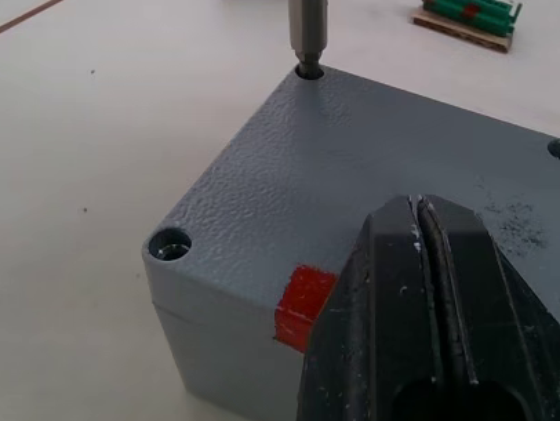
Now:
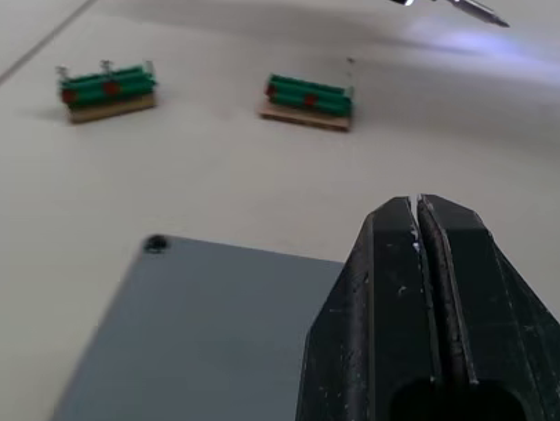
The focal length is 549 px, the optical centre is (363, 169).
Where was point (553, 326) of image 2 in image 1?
on the gripper
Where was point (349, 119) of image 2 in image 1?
[509, 39]
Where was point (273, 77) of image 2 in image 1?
out of view
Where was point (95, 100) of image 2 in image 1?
out of view
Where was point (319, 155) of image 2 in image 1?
[472, 68]
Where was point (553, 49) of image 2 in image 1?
out of view
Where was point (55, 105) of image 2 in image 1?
out of view
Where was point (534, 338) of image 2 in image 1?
on the gripper
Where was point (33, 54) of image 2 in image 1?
out of view
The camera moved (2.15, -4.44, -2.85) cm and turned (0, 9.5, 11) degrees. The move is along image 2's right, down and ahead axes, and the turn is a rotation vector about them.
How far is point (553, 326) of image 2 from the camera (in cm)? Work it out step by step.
Match in image 1: it moves with the camera, so can't triangulate
Depth by eye ~ 6.5 cm
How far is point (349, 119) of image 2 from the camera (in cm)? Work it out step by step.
Match in image 1: (509, 39)
Lens distortion: small
Without the rotation = (509, 39) rotated by (0, -9.5, -11) degrees = (389, 26)
Parallax in y = 26 - 119 = -93 px
Pixels from centre = 26 - 169 = -143 px
Depth = (focal length * move down - pixels from centre * move ahead) / parallax = (549 * (-4.44) - (-143) * (-2.85)) / (-93) = (-2437.56 - 407.55) / (-93) = -2845.11 / (-93) = 30.6 cm
